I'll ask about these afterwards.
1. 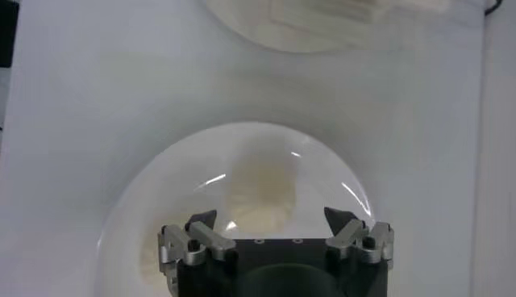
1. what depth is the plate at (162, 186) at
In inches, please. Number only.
10.5
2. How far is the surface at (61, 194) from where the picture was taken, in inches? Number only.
10.2
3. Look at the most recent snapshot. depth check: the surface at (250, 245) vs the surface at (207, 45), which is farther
surface at (207, 45)
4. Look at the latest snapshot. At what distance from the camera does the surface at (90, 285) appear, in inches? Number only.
10.3
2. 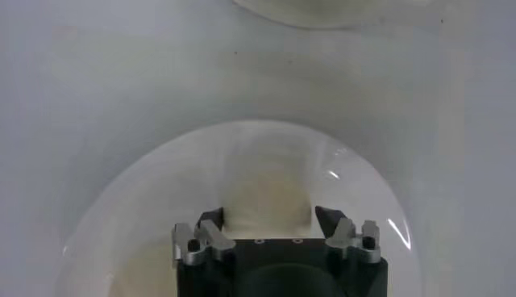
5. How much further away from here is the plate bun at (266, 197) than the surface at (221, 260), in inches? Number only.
3.3
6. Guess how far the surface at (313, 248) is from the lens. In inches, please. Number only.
6.1
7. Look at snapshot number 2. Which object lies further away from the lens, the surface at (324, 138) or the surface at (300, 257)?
surface at (324, 138)
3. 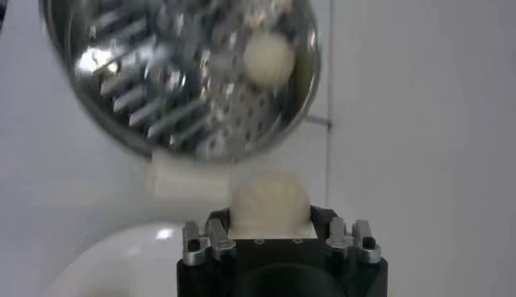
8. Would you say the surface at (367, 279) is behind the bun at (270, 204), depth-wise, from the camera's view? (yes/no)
No.
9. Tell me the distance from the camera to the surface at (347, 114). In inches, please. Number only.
22.8
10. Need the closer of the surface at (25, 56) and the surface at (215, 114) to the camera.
surface at (215, 114)
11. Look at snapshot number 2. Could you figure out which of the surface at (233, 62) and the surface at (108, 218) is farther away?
surface at (233, 62)
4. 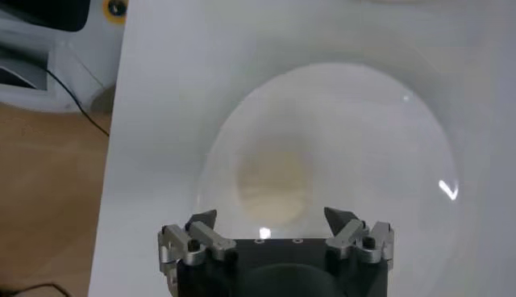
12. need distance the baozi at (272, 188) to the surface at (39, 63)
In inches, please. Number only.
31.2
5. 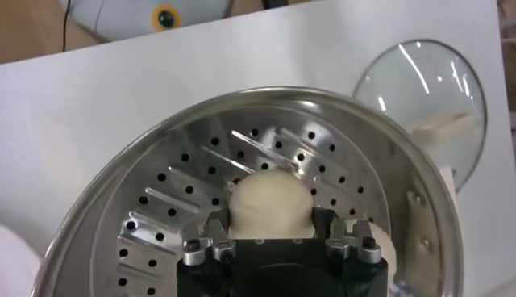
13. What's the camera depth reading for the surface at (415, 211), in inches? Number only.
9.5
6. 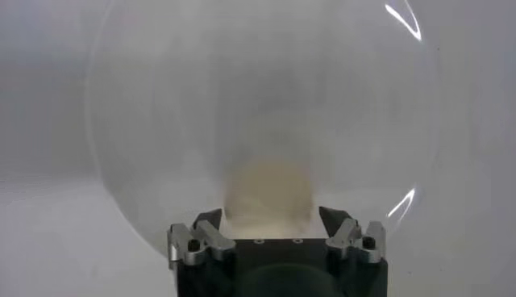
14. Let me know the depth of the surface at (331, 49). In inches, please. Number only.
9.8
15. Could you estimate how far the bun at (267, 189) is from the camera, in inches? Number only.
9.6
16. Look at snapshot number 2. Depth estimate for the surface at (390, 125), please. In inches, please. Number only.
10.6
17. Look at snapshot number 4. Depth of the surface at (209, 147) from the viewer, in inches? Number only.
11.4
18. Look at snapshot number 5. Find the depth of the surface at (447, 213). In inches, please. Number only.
8.1
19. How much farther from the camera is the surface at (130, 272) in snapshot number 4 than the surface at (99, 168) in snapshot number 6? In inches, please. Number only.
2.2
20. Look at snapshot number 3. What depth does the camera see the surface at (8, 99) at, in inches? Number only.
15.2
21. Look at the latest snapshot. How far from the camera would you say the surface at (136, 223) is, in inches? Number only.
8.5
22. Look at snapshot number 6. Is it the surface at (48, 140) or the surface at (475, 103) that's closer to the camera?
surface at (48, 140)
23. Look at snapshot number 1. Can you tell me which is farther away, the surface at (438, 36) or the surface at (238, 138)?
surface at (438, 36)
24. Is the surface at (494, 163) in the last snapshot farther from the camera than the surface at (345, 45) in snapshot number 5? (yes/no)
No.
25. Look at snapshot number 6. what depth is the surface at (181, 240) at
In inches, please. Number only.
6.2
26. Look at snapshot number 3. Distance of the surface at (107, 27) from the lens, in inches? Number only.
12.3
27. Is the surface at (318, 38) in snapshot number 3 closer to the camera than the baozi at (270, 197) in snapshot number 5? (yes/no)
No.
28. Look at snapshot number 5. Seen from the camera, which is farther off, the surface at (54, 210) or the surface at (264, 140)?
surface at (54, 210)
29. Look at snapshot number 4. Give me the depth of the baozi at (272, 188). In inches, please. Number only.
11.6
